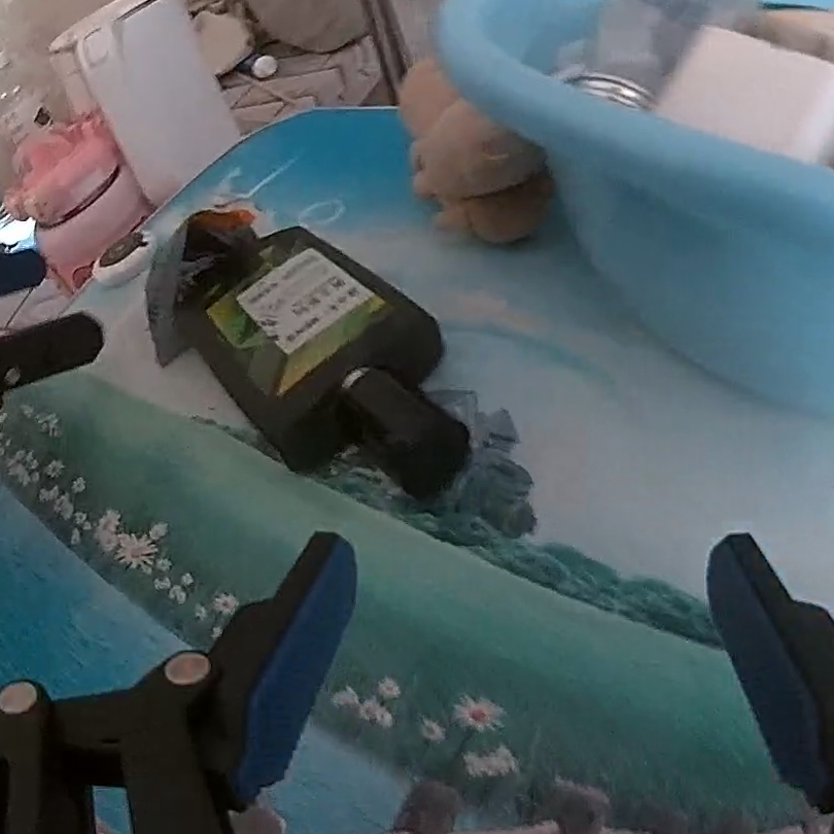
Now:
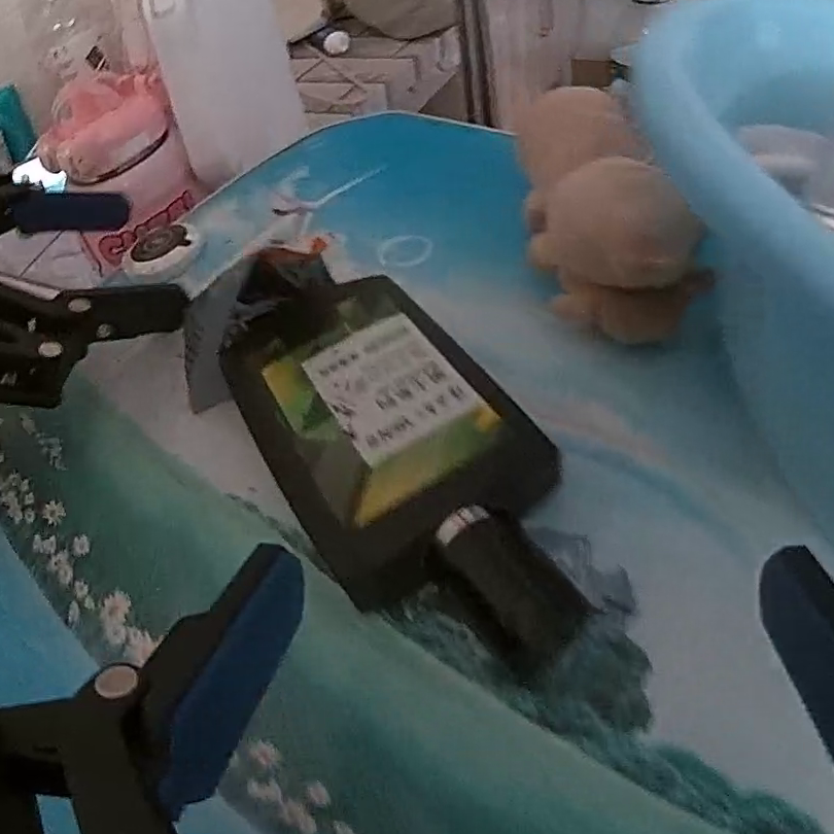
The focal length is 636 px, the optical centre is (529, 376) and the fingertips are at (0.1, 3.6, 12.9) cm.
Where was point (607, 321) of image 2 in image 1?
[480, 226]
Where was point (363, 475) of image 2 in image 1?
[284, 361]
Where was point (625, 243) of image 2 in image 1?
[471, 156]
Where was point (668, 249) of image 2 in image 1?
[499, 150]
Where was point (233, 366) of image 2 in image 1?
[185, 313]
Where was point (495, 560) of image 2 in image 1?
[389, 395]
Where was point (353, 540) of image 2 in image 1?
[276, 405]
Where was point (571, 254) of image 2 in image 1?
[440, 179]
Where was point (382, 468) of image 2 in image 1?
[297, 353]
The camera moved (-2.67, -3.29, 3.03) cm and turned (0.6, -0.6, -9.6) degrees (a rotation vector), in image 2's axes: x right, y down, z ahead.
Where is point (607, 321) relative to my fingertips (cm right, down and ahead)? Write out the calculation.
Match in image 1: (480, 226)
Lens distortion: small
Corrected for the turn = (480, 226) rotated by (-0.6, 0.6, 9.6) degrees = (512, 228)
Parallax in x = 512 - 607 = -95 px
Pixels from centre = 512 - 529 = -17 px
Depth = (focal length * move right - pixels from centre * move ahead) / parallax = (636 * (-2.67) - (-17) * 3.03) / (-95) = (-1698.12 - (-51.51)) / (-95) = -1646.61 / (-95) = 17.3 cm
Right of the camera = (x - centre x) * depth / focal length = (607 - 529) * 17.3 / 636 = 2.1 cm
Down from the camera = (y - centre y) * depth / focal length = (321 - 376) * 17.3 / 636 = -1.5 cm
Offset = (right, down, depth) - fingertips = (2.1, -1.5, 17.3) - (0.1, 3.6, 12.9) = (2.0, -5.1, 4.4) cm
Would the fingertips close on that exact spot? no
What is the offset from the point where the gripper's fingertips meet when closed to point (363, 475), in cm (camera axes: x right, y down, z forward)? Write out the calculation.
Match in image 1: (284, 361)
Lens distortion: small
Corrected for the turn = (284, 361) rotated by (-0.6, 0.6, 9.6) degrees = (297, 328)
Parallax in y = 328 - 475 = -147 px
Pixels from centre = 328 - 376 = -48 px
Depth = (focal length * move down - pixels from centre * move ahead) / parallax = (636 * (-3.29) - (-48) * 3.03) / (-147) = (-2092.44 - (-145.44)) / (-147) = -1947 / (-147) = 13.2 cm
Right of the camera: about -3.6 cm
Down from the camera: about 2.1 cm
Offset = (right, down, depth) - fingertips = (-3.6, 2.1, 13.2) - (0.1, 3.6, 12.9) = (-3.7, -1.5, 0.3) cm
Would the fingertips close on that exact spot? maybe
